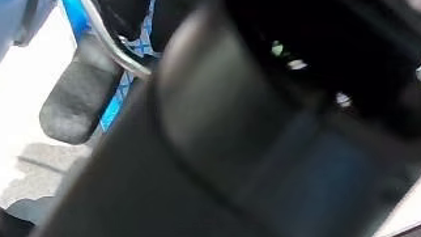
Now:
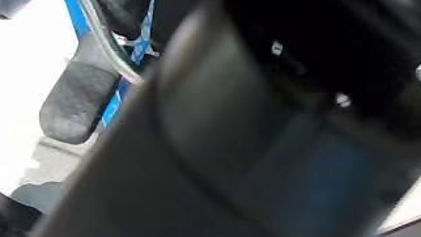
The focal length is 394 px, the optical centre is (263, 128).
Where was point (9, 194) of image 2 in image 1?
[5, 208]
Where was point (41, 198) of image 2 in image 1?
[38, 213]
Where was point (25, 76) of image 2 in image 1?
[23, 92]
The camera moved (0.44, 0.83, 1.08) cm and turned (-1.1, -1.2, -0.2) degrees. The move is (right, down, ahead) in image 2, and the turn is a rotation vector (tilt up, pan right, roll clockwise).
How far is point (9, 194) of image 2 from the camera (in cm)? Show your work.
Same point in image 1: (5, 208)
Lens distortion: small
Corrected for the turn = (5, 208) rotated by (1.1, 1.2, 0.2) degrees = (17, 198)
Parallax in x = 17 - 9 = 8 px, too small to triangulate
Depth by eye ≈ 52.0 cm
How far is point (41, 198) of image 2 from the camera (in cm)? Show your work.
Same point in image 1: (38, 213)
Lens distortion: small
Corrected for the turn = (38, 213) rotated by (1.1, 1.2, 0.2) degrees = (49, 203)
Parallax in x = 49 - 41 = 8 px, too small to triangulate
Depth by eye ≈ 52.7 cm
